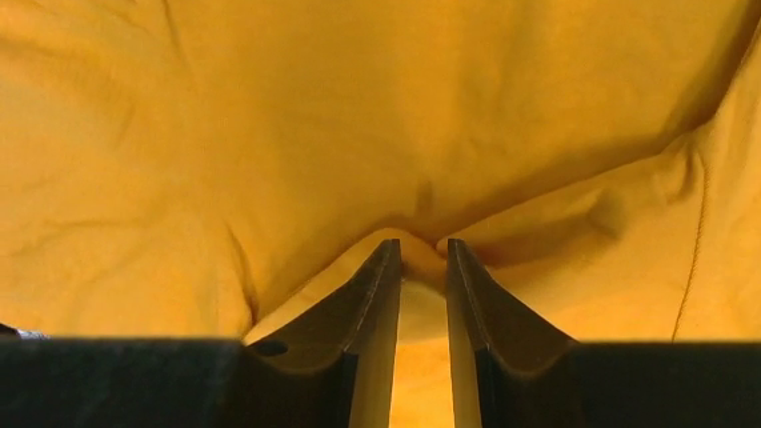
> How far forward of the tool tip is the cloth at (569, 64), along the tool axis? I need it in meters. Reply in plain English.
The cloth at (569, 64) is 0.033 meters ahead.
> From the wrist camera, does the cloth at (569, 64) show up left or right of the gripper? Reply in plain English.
Confirmed: right.
